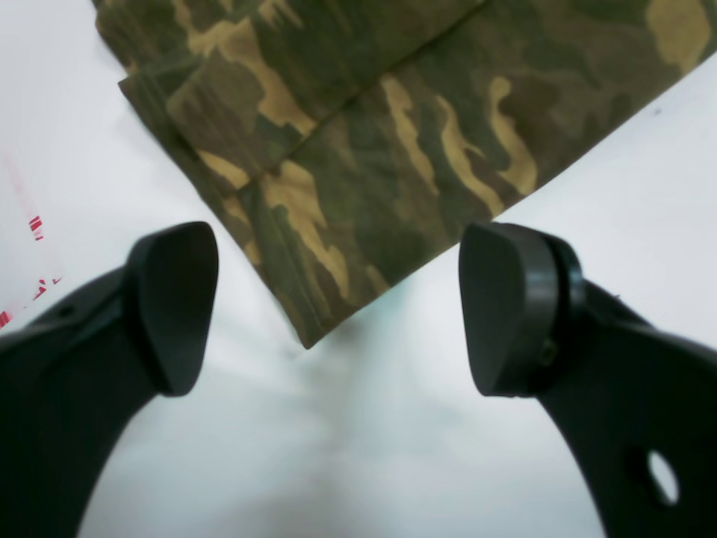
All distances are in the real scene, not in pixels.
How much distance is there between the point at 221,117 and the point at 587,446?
17.0 cm

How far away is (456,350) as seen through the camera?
0.157 metres

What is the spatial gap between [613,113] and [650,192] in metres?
0.030

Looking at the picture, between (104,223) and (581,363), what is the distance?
0.779 feet

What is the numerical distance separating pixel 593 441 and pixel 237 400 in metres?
0.156

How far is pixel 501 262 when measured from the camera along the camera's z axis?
0.081m

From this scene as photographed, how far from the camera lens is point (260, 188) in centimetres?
18.5

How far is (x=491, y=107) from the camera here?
15.2 cm

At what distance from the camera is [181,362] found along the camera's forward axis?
0.089m

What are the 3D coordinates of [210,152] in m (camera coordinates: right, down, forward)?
(-0.063, -0.050, 0.173)

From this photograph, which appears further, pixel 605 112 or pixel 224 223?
pixel 224 223

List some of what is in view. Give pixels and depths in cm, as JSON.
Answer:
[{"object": "t-shirt", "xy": [386, 134], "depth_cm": 16.8}]

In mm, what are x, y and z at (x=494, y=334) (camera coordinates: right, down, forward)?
(28, 13, 83)

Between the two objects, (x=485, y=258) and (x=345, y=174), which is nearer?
(x=485, y=258)

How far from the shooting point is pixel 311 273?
0.561 ft

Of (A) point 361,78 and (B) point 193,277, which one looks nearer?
(B) point 193,277

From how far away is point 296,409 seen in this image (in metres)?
0.179

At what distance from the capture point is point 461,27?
157mm
